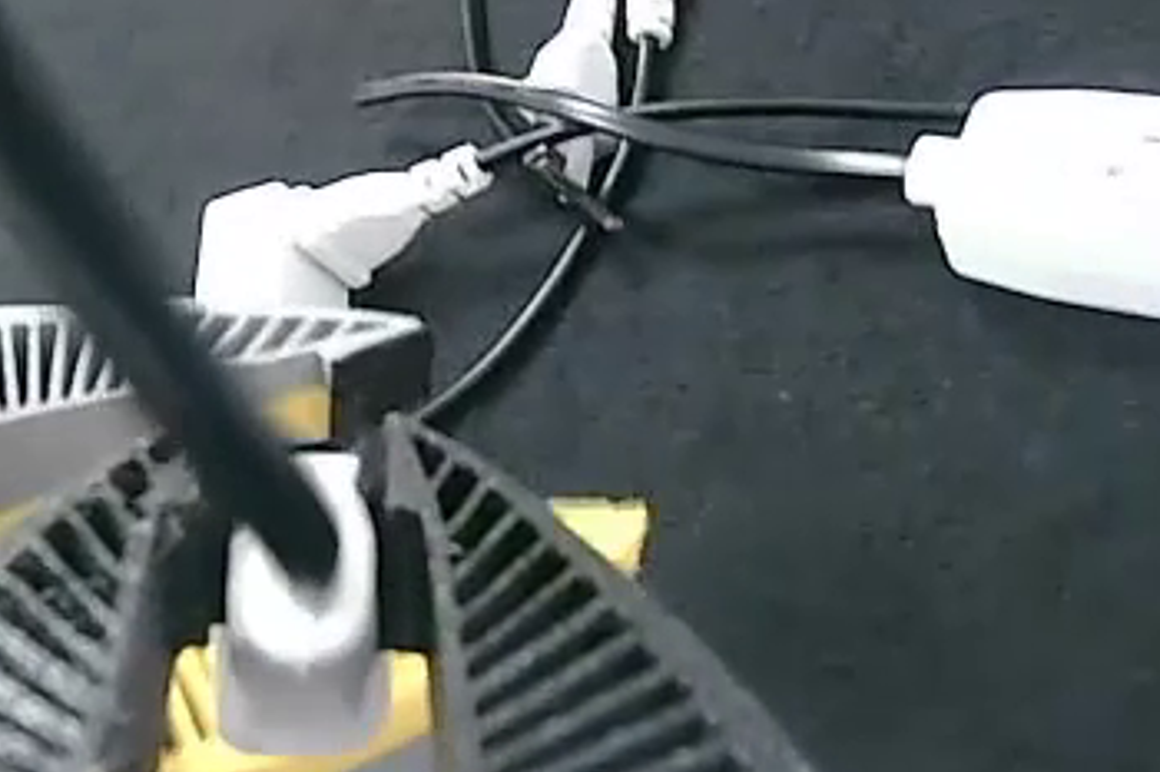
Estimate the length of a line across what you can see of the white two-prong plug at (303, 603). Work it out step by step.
Actual size ≈ 1.2 cm
Opposite edges: (224, 610), (379, 598)
Size in pixels = √((379 − 224)² + (610 − 598)²) = 155 px
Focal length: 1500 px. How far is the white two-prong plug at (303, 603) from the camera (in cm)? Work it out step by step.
Distance from the camera = focal length × actual size / size in pixels = 1500 × 1.2 / 155 = 11.6 cm
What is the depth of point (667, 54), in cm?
31.2
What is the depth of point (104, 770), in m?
0.091
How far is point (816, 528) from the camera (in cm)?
24.1
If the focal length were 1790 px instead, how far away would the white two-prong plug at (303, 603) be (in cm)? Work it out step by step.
Distance from the camera = focal length × actual size / size in pixels = 1790 × 1.2 / 155 = 13.9 cm
